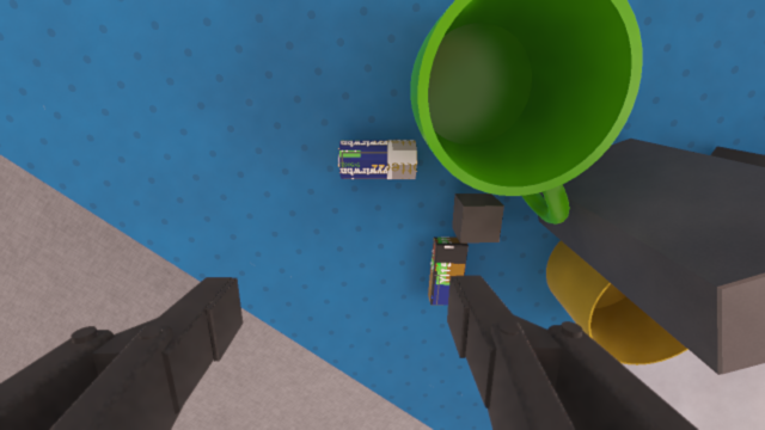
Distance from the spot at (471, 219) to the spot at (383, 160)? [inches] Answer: 3
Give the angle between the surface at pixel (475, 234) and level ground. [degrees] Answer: 0
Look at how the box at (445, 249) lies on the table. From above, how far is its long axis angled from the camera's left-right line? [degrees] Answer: 88
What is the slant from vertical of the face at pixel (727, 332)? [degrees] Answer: 88
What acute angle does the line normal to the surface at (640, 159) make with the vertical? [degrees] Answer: 90
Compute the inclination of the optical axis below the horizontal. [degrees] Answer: 69
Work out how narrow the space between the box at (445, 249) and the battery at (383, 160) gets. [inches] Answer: 2
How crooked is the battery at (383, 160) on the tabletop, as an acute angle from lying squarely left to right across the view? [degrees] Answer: 0
